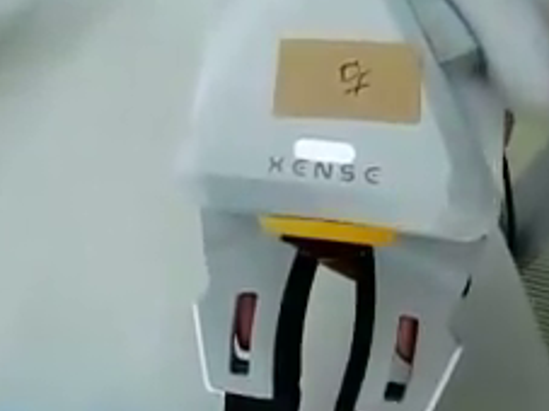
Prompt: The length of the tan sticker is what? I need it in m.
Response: 0.025 m.

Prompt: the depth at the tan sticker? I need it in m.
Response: 0.086 m.

